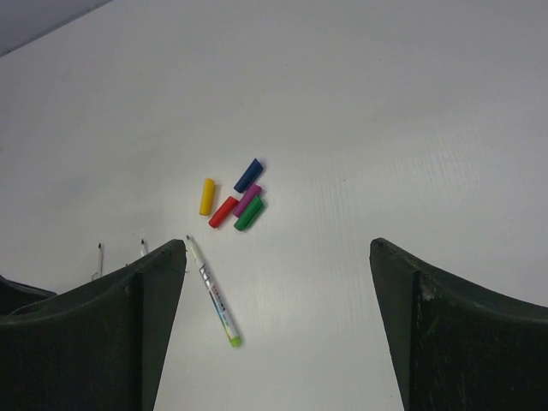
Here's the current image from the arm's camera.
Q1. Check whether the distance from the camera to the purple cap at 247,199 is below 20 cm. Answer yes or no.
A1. no

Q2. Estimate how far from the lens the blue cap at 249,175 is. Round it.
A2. 37 cm

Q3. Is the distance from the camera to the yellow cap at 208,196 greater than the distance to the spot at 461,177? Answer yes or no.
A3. yes

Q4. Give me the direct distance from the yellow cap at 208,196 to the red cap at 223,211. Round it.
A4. 3 cm

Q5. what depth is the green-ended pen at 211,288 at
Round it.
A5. 36 cm

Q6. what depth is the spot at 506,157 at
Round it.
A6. 28 cm

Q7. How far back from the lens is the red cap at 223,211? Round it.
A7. 37 cm

